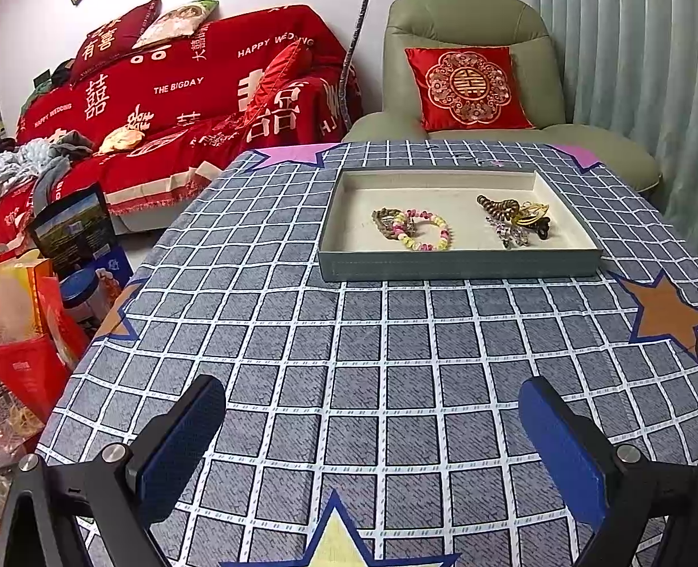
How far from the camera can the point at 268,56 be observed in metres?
1.404

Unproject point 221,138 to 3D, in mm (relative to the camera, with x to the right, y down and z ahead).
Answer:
(-463, -513, 1127)

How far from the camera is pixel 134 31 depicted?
4.344ft

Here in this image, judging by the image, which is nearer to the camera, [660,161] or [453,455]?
[453,455]

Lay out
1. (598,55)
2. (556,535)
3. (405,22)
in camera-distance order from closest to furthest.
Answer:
(556,535)
(598,55)
(405,22)

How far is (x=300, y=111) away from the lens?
99.0cm

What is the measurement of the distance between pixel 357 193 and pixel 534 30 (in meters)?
1.372

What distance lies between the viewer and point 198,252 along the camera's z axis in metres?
0.414

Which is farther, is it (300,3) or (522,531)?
(300,3)

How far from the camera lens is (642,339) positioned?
0.786 feet

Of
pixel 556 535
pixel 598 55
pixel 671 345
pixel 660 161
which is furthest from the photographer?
pixel 598 55

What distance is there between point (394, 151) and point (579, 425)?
2.024ft

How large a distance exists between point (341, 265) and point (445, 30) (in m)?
1.350

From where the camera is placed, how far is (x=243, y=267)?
1.243ft

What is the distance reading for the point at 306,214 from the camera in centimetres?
45.7

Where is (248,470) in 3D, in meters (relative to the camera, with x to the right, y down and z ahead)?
(-0.068, 0.123, 0.204)

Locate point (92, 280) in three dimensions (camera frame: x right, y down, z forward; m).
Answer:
(-0.441, -0.003, 0.491)

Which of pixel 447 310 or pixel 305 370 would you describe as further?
pixel 447 310

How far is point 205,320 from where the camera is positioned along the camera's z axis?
318mm

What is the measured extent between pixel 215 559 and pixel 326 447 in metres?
0.109

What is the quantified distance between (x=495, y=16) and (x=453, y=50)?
1.068 feet

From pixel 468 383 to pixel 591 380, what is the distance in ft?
0.340

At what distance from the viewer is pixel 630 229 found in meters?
0.380
